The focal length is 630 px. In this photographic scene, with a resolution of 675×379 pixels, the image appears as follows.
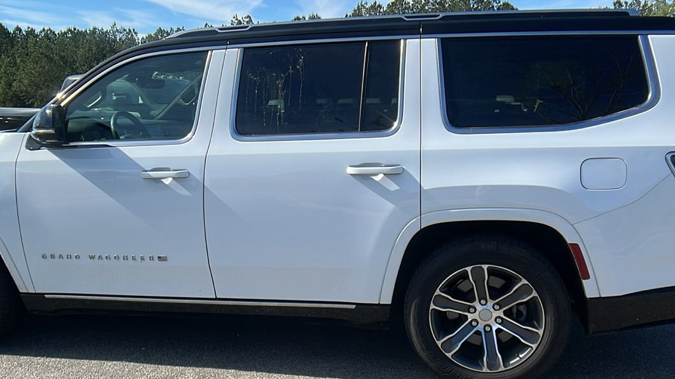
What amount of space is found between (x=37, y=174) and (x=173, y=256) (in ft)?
3.18

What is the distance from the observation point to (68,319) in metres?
4.57

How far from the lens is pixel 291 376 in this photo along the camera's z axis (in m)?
3.60

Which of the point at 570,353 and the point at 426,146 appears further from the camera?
the point at 570,353

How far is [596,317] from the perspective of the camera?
3.28m

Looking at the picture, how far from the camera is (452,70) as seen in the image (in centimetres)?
342

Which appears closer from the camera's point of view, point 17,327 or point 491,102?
point 491,102

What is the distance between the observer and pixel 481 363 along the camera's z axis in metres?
3.40

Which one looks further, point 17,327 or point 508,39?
point 17,327

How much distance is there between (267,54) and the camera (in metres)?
3.59

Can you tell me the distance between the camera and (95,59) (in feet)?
222

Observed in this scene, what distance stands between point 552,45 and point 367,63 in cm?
96

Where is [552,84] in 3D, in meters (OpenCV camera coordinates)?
(1.11, -0.54, 3.33)

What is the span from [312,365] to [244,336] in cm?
65

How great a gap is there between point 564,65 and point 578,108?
0.77 ft

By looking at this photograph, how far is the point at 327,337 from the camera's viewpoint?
4.21 m

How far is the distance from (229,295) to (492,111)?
1767mm

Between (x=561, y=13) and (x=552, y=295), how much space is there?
4.92 feet

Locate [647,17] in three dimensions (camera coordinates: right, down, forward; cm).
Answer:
(157, -87, 334)

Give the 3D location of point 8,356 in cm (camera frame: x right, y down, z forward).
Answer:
(-211, 107, 386)

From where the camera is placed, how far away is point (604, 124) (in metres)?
3.23
